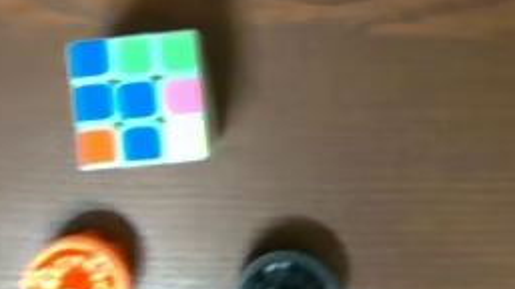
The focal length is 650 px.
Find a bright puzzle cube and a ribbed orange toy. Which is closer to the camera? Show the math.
Bright puzzle cube: pixel (137, 83), depth ≈ 27.9 cm
Ribbed orange toy: pixel (75, 279), depth ≈ 31.5 cm
Depths: 27.9 < 31.5
Closer: bright puzzle cube
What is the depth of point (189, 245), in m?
0.336
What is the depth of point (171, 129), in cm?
27.9
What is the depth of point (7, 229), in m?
0.340
